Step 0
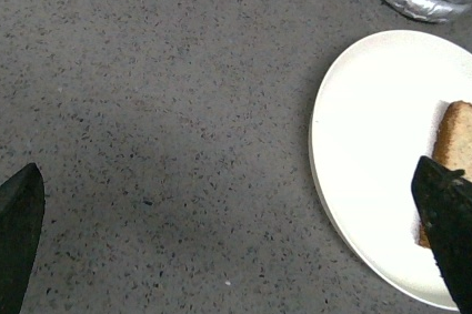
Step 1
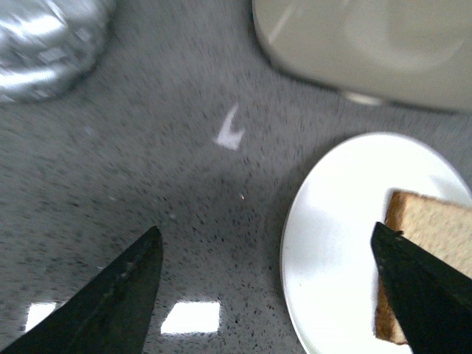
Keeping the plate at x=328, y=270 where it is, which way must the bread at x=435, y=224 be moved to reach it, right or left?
left

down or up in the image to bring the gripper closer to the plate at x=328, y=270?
down

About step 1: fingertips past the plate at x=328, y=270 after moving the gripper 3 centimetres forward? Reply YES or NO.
NO

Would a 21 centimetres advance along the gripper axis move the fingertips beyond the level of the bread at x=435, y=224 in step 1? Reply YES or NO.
YES

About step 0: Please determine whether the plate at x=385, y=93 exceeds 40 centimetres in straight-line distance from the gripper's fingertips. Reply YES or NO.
NO

